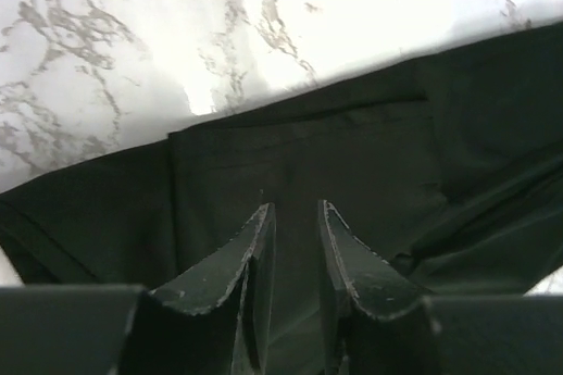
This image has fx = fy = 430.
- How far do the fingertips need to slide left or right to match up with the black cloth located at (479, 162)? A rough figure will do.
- The arm's lateral step to align the jaws with the black cloth is 5 inches right.
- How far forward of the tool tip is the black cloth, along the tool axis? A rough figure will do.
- The forward distance from the fingertips along the gripper's pointing direction to the black cloth is 4 inches.
